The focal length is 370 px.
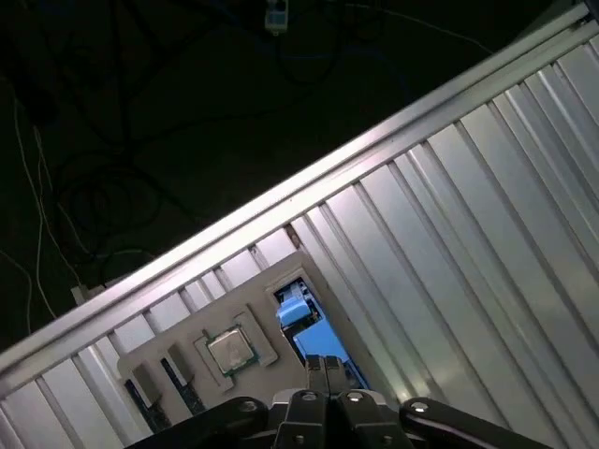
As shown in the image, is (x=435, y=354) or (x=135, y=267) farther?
(x=135, y=267)

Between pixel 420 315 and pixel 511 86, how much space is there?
0.819ft

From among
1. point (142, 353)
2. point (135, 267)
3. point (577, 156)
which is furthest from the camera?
point (135, 267)

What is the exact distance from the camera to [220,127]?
119.6 cm

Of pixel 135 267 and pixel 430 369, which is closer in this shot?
pixel 430 369

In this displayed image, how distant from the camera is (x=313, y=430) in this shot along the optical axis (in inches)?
3.60

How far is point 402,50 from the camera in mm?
1230

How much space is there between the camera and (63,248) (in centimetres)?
118.2

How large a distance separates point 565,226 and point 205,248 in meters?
0.36

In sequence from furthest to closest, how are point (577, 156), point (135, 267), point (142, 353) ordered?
point (135, 267) > point (577, 156) > point (142, 353)

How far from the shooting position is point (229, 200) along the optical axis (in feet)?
3.91

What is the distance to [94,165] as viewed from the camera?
1.18 metres

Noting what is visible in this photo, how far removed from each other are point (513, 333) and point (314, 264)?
21.0 centimetres

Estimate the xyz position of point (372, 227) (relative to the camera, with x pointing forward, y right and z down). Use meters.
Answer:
(0.364, 0.072, -0.002)

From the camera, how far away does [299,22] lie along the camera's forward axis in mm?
1215

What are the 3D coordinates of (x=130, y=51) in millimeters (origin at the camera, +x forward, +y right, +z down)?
(1184, -546, -574)

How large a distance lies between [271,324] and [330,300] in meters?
0.06

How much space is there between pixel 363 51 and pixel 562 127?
0.98m

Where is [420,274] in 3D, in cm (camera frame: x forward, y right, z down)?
(36.3, 11.9, 4.5)

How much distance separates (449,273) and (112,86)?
48.09 inches

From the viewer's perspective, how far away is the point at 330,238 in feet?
1.19

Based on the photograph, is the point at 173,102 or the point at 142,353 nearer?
the point at 142,353

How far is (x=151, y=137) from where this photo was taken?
3.896 ft
